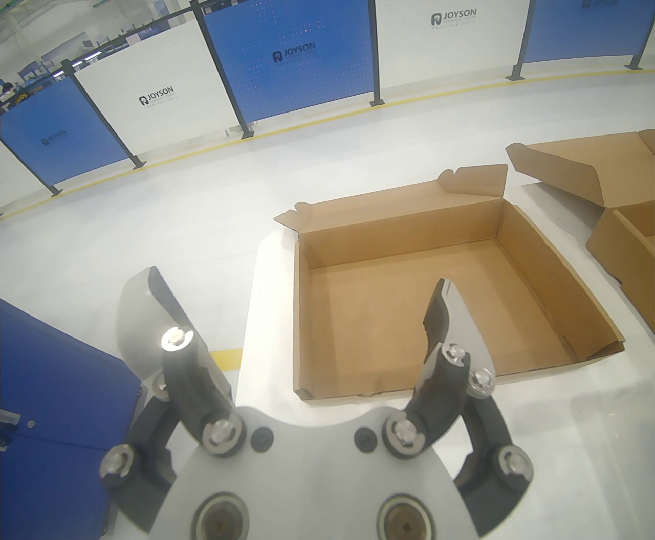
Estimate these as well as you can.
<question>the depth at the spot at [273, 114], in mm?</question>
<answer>2819 millimetres</answer>
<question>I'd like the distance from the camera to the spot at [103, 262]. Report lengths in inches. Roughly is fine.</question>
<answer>74 inches</answer>
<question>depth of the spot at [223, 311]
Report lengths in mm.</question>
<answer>1320 millimetres</answer>
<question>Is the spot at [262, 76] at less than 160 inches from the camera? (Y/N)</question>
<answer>Y</answer>
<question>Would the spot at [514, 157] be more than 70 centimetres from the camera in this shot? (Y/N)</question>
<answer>N</answer>
